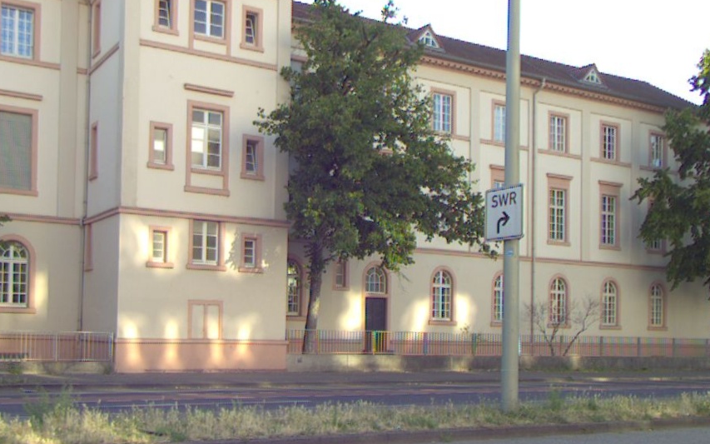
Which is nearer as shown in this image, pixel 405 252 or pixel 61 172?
pixel 61 172

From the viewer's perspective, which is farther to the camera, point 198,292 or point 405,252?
point 405,252

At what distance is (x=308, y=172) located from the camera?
84.5 ft

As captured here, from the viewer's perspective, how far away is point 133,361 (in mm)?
23781

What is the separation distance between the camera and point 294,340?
3144 centimetres

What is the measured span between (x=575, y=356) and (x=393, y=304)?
24.9ft

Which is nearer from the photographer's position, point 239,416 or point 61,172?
point 239,416

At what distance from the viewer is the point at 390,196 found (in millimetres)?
27443

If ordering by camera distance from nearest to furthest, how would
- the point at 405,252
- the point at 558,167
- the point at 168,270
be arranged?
the point at 168,270 < the point at 405,252 < the point at 558,167

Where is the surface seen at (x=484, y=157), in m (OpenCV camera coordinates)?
(5.70, -2.70, 38.77)

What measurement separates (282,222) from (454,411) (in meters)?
16.6

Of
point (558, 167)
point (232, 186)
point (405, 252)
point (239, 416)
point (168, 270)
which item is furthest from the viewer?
point (558, 167)

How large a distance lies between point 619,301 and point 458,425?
113 feet

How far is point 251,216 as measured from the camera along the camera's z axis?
26558 mm

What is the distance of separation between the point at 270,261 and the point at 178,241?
332 cm

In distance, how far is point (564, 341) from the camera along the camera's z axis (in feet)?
133

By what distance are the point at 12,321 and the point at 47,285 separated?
162 cm

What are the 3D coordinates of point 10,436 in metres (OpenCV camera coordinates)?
(-3.46, 2.06, 7.73)

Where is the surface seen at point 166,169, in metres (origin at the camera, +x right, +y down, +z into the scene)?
(-5.86, -1.56, 25.07)

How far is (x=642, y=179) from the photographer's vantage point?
1636 inches

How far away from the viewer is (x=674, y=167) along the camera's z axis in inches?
1696

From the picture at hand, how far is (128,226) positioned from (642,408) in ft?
51.9

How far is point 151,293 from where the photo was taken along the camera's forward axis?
24349mm
